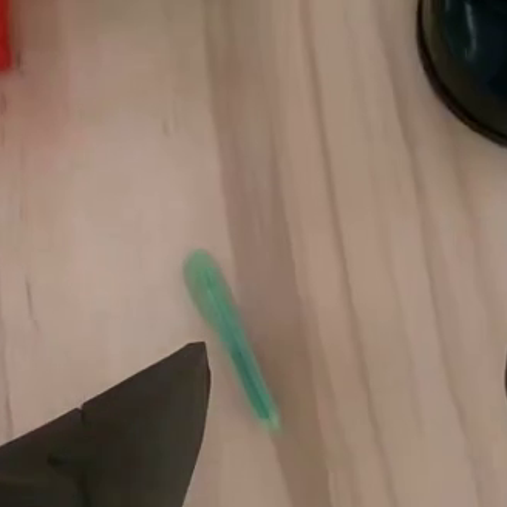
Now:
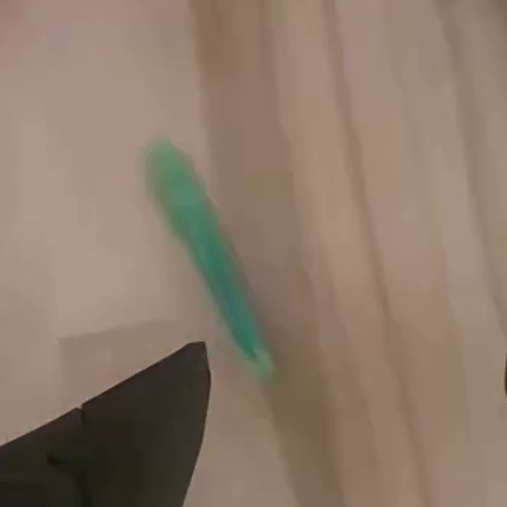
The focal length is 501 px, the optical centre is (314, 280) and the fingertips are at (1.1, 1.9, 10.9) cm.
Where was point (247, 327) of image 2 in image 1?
[261, 391]
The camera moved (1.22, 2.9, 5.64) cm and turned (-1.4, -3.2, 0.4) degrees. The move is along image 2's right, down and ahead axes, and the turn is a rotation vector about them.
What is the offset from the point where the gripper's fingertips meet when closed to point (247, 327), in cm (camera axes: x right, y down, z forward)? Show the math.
Match in image 1: (261, 391)
Lens distortion: small
With the camera's turn undone = (261, 391) rotated by (1.4, 3.2, -0.4) degrees = (290, 378)
Disparity in y = 378 − 327 = 51 px
Pixels from centre = 378 − 280 = 98 px
Depth = (focal length × move down − pixels from centre × move ahead) / disparity = (501 × 2.9 − 98 × 5.64) / 51 = (1452.9 − 552.72) / 51 = 900.18 / 51 = 17.7 cm
Right of the camera = (x − centre x) × depth / focal length = (247 − 314) × 17.7 / 501 = -2.4 cm
Down from the camera = (y − centre y) × depth / focal length = (327 − 280) × 17.7 / 501 = 1.7 cm
From the fingertips = (right, down, depth) − fingertips = (-2.4, 1.7, 17.7) − (1.1, 1.9, 10.9) = (-3.5, -0.2, 6.8) cm
Between the fingers? no
